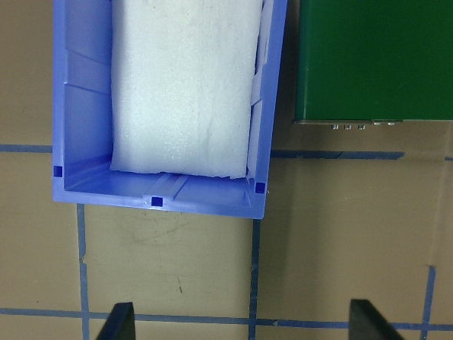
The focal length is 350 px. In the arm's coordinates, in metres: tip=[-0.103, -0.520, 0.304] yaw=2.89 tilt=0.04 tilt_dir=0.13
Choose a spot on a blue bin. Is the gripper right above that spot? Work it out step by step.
Blue bin: at (83, 178)
Spot straight below the gripper: (230, 197)
Error right in the picture: about -0.154 m
Error up in the picture: about 0.040 m
Picture right, in the arm's axes = (cos(yaw), sin(yaw)) = (cos(2.89), sin(2.89)) = (-0.969, 0.249)
Picture up, in the arm's axes = (-sin(yaw), cos(yaw)) = (-0.249, -0.969)
Move = error right * picture right + error up * picture up = -0.154 * (-0.969, 0.249) + 0.040 * (-0.249, -0.969) = (0.139, -0.077) m
Target = tip + move = (-0.103, -0.520) + (0.139, -0.077) = (0.036, -0.597) m
Distance to move = sqrt(0.139^2 + (-0.077)^2) = 0.159 m
Lined up (within 0.02 m)? 0.159 >= 0.02, so no
